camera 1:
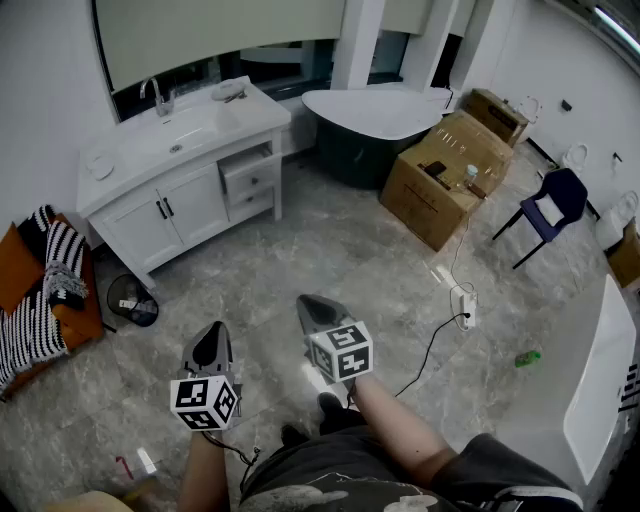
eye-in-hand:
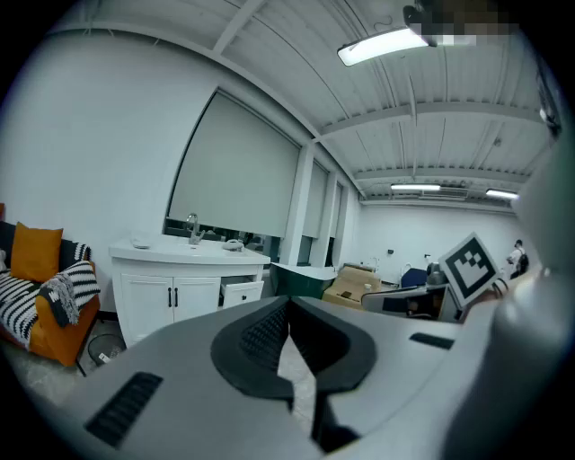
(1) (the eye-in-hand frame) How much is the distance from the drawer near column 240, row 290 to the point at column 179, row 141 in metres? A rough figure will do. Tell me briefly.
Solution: It comes to 1.3m.
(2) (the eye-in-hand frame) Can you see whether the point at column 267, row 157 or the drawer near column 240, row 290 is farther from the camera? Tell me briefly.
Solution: Probably the point at column 267, row 157.
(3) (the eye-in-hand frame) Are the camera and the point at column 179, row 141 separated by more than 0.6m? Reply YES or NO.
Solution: YES
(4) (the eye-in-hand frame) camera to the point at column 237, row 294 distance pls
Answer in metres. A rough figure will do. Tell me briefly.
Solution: 0.8m.
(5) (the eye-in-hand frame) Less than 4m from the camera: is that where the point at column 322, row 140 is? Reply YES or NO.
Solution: YES
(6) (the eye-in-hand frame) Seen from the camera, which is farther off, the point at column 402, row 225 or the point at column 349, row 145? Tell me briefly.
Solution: the point at column 402, row 225
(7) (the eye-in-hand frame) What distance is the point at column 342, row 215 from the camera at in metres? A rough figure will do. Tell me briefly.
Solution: I'd say 3.4m.
